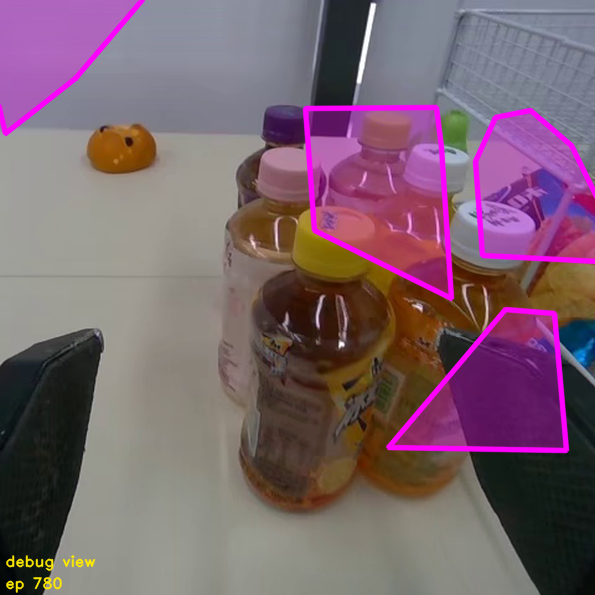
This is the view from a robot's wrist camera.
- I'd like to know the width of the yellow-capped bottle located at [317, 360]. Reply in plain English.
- Roughly 55 mm.
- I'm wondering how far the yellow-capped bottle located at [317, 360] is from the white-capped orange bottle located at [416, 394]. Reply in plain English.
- They're about 56 mm apart.
